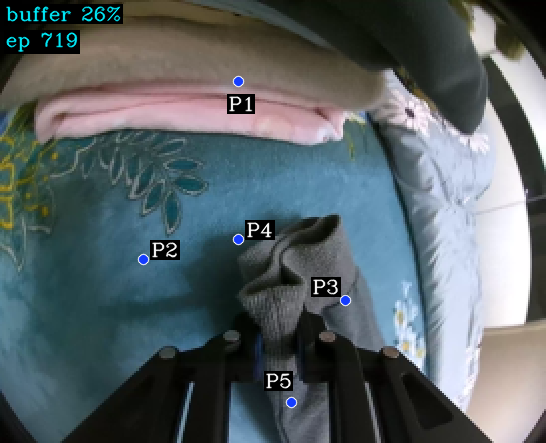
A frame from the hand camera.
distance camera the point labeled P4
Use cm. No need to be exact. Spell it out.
fifteen centimetres

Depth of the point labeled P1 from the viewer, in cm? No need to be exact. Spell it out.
ten centimetres

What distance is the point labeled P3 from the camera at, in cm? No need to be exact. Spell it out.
fourteen centimetres

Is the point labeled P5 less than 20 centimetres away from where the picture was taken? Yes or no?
yes

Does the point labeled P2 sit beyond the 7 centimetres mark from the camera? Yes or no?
yes

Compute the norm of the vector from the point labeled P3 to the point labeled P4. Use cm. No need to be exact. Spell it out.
nine centimetres

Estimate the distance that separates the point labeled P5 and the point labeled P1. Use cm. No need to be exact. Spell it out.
twenty-one centimetres

